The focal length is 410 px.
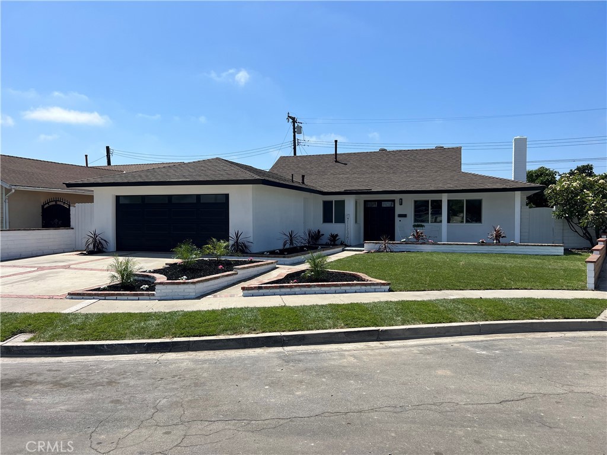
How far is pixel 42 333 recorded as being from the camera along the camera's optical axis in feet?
21.3

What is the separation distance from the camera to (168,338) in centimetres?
631

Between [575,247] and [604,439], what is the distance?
61.2ft

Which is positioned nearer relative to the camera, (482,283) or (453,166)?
(482,283)

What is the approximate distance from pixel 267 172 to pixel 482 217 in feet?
35.5

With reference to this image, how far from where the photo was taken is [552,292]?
30.7ft

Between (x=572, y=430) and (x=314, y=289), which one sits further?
(x=314, y=289)

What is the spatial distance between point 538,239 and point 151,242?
17931mm

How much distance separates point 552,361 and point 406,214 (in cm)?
1576

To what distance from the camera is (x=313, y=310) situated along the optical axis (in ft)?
25.4

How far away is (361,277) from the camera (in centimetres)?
1030

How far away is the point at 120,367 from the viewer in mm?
5441

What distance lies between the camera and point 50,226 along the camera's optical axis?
70.0 ft

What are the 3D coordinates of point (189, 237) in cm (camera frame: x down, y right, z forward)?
(40, -461, 1647)

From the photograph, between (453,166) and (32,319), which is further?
(453,166)

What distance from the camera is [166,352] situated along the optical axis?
6094 millimetres

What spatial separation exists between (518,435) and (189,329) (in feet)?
15.9

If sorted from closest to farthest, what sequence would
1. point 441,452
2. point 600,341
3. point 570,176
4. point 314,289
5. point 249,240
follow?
1. point 441,452
2. point 600,341
3. point 314,289
4. point 249,240
5. point 570,176

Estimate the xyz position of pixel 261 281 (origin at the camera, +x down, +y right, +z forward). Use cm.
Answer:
(140, -109, 1045)

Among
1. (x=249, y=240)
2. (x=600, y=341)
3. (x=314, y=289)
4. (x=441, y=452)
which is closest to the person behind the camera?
(x=441, y=452)

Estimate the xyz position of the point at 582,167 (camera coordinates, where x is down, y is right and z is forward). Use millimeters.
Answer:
(-5583, 25933, 37656)

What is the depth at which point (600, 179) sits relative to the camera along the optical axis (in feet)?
61.3

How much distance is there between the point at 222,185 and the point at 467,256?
9931mm
